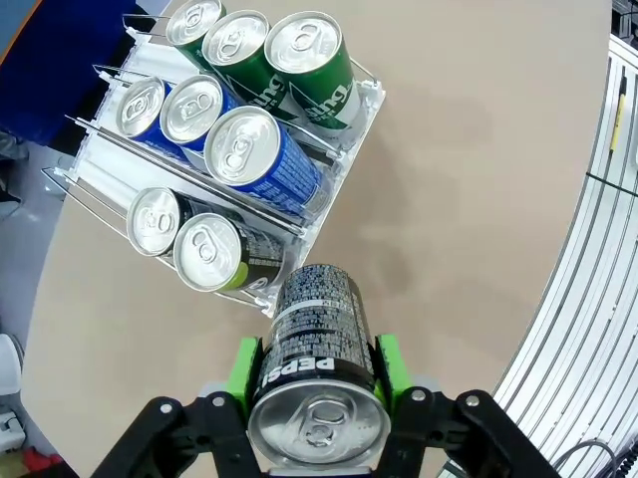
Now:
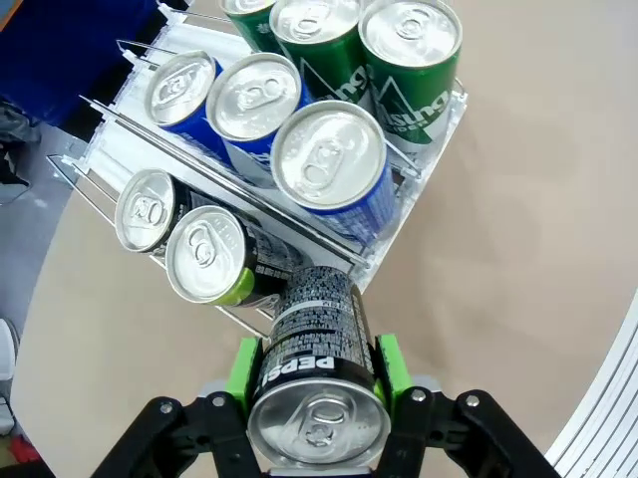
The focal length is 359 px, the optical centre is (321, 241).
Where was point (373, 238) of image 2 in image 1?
[303, 209]
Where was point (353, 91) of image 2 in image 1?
[274, 93]
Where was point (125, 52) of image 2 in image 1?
[100, 73]
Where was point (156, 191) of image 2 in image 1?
moved
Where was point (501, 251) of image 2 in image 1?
[424, 213]
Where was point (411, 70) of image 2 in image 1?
[302, 74]
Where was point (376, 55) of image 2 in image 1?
[276, 68]
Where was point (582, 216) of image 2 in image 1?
[501, 177]
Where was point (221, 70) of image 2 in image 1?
[170, 90]
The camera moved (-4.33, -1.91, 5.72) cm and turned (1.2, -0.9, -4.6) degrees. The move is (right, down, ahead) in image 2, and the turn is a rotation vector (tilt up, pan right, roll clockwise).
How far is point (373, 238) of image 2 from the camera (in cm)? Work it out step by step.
In image 1: (303, 209)
Lens distortion: small
Corrected for the turn = (303, 209) rotated by (-1.2, 0.9, 4.6) degrees = (311, 215)
Parallax in x = 311 - 373 = -62 px
Pixels from centre = 311 - 321 = -10 px
Depth = (focal length × move right - pixels from centre × move ahead) / parallax = (359 × (-4.33) - (-10) × 5.72) / (-62) = (-1554.47 - (-57.2)) / (-62) = -1497.27 / (-62) = 24.1 cm
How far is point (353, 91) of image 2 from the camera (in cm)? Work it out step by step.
In image 1: (274, 93)
Lens distortion: too large to triangulate
Estimated depth ≈ 21.1 cm
